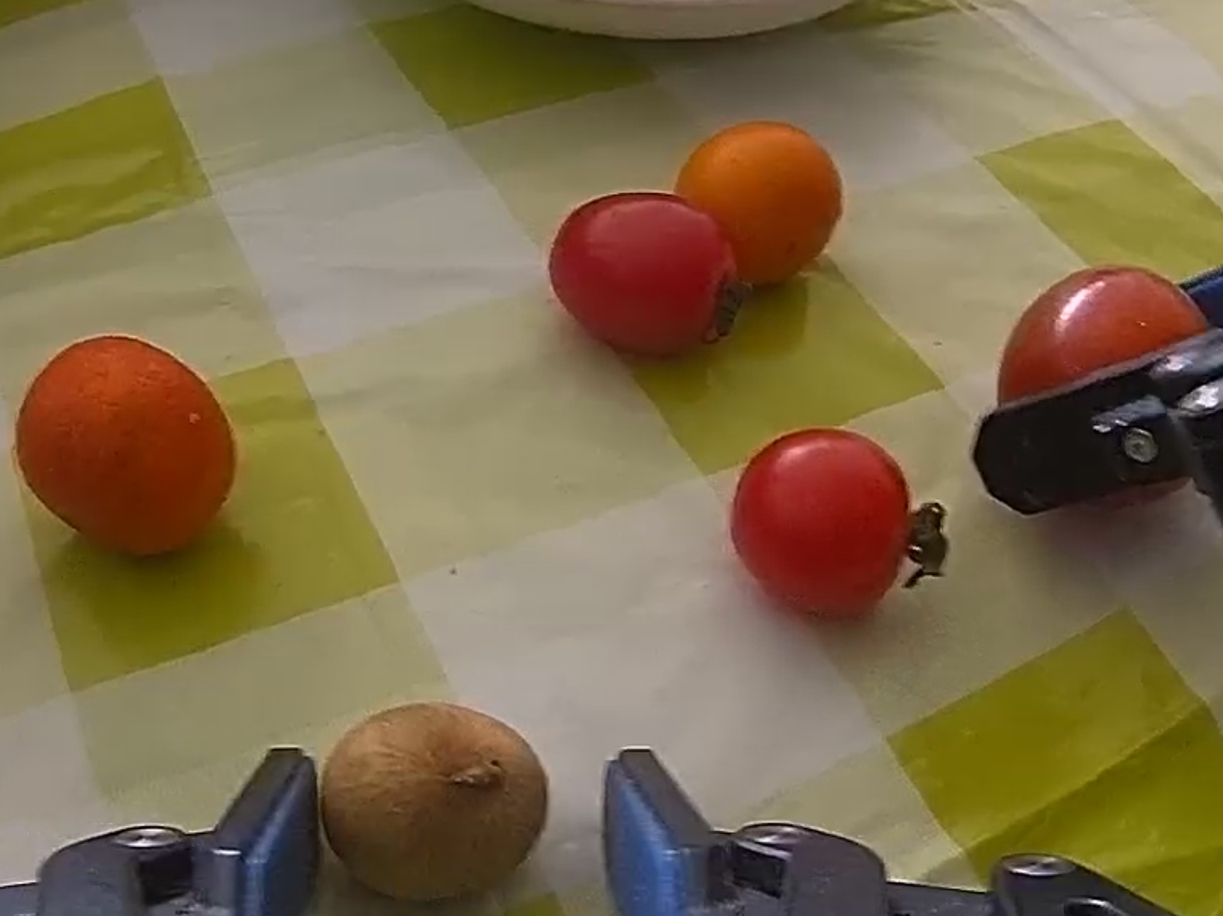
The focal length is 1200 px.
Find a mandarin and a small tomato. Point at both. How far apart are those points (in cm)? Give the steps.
Mandarin: at (124, 444), depth ~ 17.4 cm
Small tomato: at (820, 521), depth ~ 17.5 cm
Offset in the image plane ~ 10.4 cm
Depth offset = 17.5 - 17.4 = 0.1 cm
Distance = sqrt(offset in the image plane**2 + depth offset**2) = sqrt(10.4**2 + 0.1**2) = 10.4 cm
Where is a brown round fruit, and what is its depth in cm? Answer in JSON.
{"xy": [433, 801], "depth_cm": 13.9}
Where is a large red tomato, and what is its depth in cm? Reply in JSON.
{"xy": [1090, 339], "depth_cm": 17.6}
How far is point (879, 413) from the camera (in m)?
0.214
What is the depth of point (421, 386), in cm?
21.8
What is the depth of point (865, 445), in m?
0.179
